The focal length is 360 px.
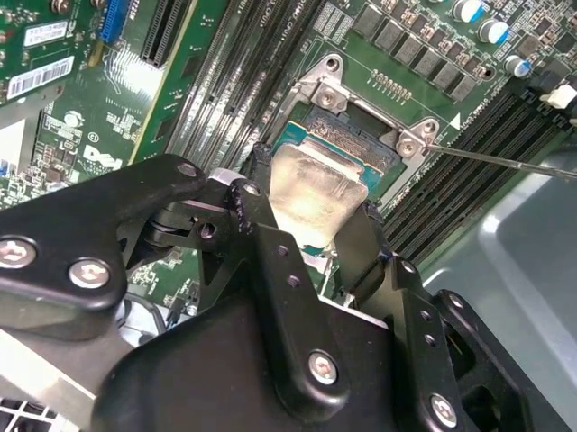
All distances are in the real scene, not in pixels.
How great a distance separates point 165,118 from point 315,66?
68 millimetres

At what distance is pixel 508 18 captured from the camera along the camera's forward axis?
0.471ft

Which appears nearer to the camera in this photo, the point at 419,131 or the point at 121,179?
the point at 121,179

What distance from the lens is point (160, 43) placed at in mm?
143

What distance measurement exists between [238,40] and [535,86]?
0.124 metres

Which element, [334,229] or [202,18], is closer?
[202,18]

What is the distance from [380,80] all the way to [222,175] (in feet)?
0.282

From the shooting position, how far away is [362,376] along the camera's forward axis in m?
0.073

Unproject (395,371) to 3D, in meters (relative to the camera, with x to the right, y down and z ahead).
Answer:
(0.024, 0.034, 0.077)

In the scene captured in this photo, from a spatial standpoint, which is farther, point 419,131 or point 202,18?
point 419,131

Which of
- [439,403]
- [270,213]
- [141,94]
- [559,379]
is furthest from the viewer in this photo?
[141,94]

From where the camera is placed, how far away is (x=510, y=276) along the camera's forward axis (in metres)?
0.173

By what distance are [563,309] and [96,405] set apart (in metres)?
0.171

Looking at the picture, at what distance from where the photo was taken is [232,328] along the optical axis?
0.068 m

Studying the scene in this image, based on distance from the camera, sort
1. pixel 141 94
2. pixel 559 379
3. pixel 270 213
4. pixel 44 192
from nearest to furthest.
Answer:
pixel 270 213, pixel 559 379, pixel 141 94, pixel 44 192

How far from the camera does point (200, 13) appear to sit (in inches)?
4.81

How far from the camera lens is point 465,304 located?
0.373 ft

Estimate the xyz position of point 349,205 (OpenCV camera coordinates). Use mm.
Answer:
(26, -4, 150)

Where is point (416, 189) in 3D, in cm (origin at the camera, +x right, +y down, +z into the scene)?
(6.9, -1.3, 18.9)

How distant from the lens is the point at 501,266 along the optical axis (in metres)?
0.179

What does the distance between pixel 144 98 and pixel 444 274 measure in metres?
0.188

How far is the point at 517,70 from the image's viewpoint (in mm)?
148

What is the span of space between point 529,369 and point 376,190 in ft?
0.338
